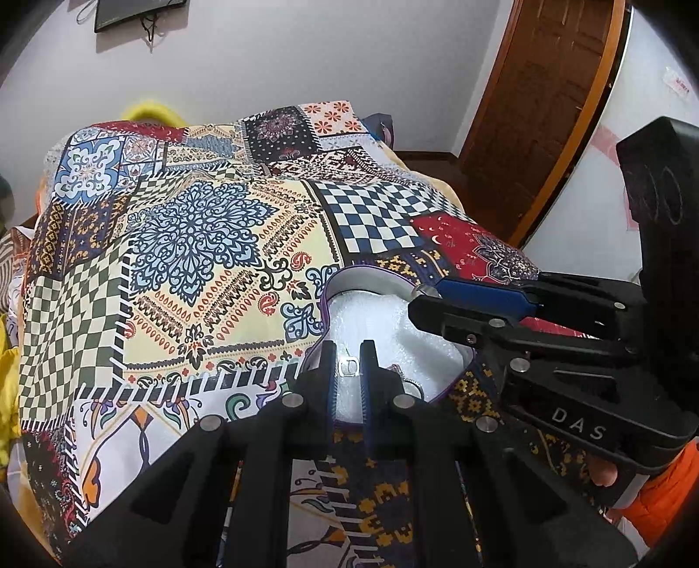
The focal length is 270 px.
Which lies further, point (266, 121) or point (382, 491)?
point (266, 121)

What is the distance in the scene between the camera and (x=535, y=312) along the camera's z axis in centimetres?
11.2

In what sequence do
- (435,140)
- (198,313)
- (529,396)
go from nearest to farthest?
(529,396)
(198,313)
(435,140)

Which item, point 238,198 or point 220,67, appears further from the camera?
point 220,67

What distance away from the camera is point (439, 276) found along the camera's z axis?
21.6cm

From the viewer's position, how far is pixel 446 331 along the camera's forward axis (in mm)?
112

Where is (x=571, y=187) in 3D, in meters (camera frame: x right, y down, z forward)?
(0.882, -0.374, 0.750)

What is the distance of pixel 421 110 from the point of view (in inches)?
57.08

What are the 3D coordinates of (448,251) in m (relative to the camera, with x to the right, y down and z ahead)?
(0.091, -0.028, 0.237)

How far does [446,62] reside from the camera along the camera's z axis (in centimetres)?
118.9

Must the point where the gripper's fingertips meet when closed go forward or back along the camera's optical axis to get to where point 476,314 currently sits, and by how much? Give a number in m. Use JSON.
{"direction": "back", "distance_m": 0.023}

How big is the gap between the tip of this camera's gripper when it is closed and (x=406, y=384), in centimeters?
3.6

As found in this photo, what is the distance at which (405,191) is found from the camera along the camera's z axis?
0.322 metres

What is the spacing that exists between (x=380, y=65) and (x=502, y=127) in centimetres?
93.5

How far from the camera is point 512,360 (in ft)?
0.238

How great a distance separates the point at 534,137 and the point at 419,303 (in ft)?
5.922

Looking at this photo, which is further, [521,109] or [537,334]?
[521,109]

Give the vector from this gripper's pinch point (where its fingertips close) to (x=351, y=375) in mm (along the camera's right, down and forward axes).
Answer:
(1, 16, 10)

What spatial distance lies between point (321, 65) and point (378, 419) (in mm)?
1405

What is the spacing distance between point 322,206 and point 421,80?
5.273 ft

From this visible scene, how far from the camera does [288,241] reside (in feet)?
0.654

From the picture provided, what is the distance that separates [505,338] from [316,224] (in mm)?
171

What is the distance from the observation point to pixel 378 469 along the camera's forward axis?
0.124m

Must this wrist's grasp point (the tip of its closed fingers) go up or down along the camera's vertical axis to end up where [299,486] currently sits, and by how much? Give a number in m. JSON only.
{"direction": "down", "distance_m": 0.076}

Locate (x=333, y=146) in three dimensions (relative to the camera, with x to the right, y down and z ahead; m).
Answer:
(-0.036, -0.278, 0.505)

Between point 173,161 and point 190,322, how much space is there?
331 mm

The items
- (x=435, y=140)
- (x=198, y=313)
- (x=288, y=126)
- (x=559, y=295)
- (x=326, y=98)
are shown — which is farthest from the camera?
(x=435, y=140)
